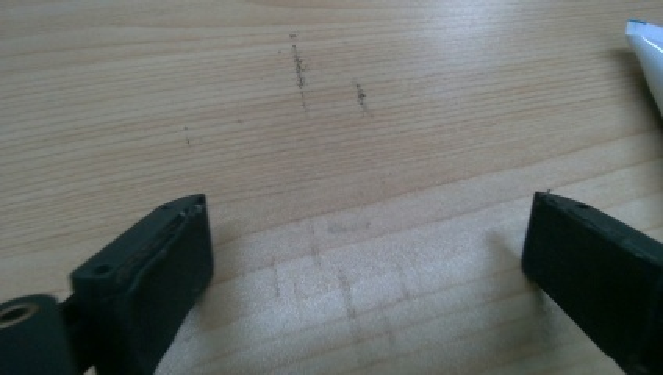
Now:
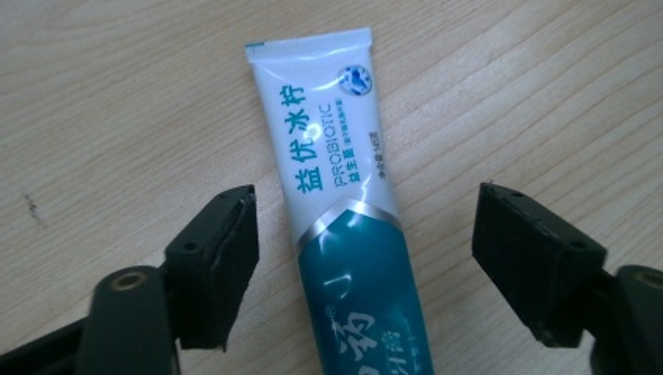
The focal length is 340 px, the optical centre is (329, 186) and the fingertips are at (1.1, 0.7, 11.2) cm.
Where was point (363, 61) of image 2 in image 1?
out of view
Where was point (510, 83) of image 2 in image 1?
out of view
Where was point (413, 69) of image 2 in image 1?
out of view
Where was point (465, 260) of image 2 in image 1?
out of view
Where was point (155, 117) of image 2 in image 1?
[502, 60]
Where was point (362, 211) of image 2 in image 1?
out of view
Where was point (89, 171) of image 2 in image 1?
[427, 83]
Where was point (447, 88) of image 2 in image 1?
out of view
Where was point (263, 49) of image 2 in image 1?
[643, 26]
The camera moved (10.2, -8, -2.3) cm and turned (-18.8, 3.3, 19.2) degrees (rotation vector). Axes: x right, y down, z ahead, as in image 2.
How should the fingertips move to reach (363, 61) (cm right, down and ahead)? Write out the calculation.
Match in image 1: out of view, so can't triangulate
Depth by eye ≈ 12.1 cm
Right of the camera = (x - centre x) × depth / focal length = (363 - 329) × 12.1 / 340 = 1.2 cm
Down from the camera = (y - centre y) × depth / focal length = (61 - 186) × 12.1 / 340 = -4.4 cm
From the fingertips = (right, down, depth) - fingertips = (1.2, -4.4, 12.1) - (1.1, 0.7, 11.2) = (0.1, -5.1, 0.9) cm
Is that point where the fingertips would close? no
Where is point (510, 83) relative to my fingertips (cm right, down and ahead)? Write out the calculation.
Match in image 1: out of view, so can't triangulate
Depth by eye ≈ 12.6 cm
Right of the camera = (x - centre x) × depth / focal length = (510 - 329) × 12.6 / 340 = 6.7 cm
Down from the camera = (y - centre y) × depth / focal length = (83 - 186) × 12.6 / 340 = -3.8 cm
From the fingertips = (right, down, depth) - fingertips = (6.7, -3.8, 12.6) - (1.1, 0.7, 11.2) = (5.6, -4.5, 1.4) cm
Is that point where the fingertips would close? no
